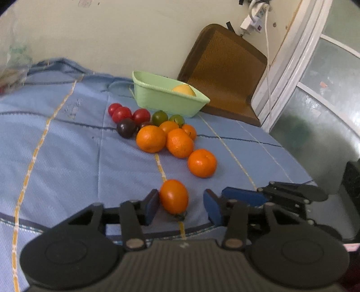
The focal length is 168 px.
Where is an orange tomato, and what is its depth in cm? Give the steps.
Location: (173, 196)
Endpoints: (167, 212), (181, 182)
Apparent span = sqrt((181 - 167)^2 + (212 - 182)^2) = 33 px
True span ≈ 3.1 cm
Depth = focal length * true span / apparent span = 168 * 3.1 / 33 = 15.8 cm
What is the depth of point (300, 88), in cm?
51.9
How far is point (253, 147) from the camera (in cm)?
37.9
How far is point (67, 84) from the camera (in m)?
0.277
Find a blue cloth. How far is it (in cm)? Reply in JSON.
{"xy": [67, 157], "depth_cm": 15.2}
